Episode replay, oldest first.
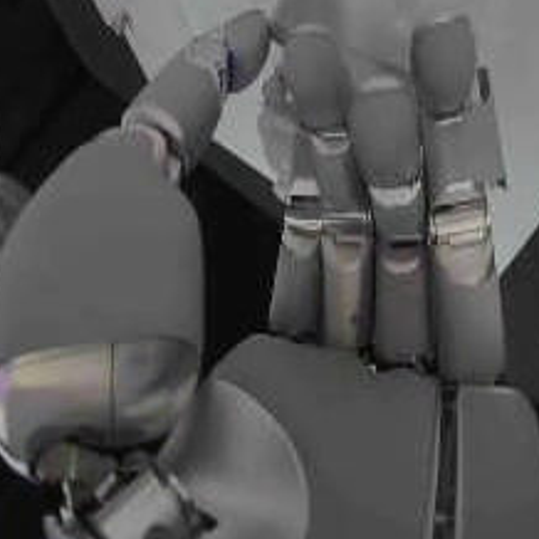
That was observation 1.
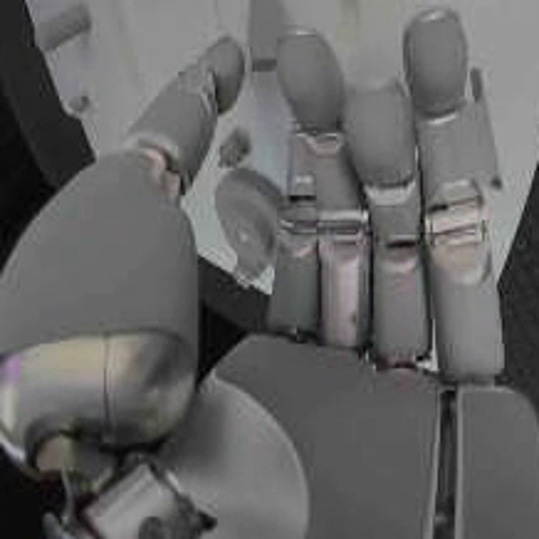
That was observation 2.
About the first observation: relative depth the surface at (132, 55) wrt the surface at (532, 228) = 19.3 cm.
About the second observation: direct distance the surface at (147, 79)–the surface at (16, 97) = 40.1 cm.
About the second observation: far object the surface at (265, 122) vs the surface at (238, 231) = The surface at (238, 231).
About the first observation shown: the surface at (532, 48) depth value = 8.0 cm.
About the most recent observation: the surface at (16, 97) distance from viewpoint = 41.5 cm.
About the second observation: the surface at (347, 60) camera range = 11.8 cm.
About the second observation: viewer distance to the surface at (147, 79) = 19.8 cm.
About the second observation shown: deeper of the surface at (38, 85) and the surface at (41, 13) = The surface at (38, 85).
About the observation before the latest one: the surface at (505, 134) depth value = 11.1 cm.
